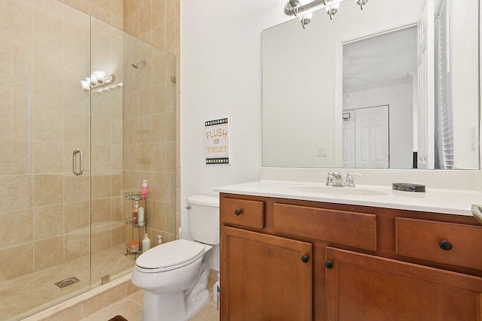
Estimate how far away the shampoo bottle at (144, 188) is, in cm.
209.8
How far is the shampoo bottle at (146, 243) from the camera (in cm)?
205.5
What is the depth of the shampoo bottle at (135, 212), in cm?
206.6
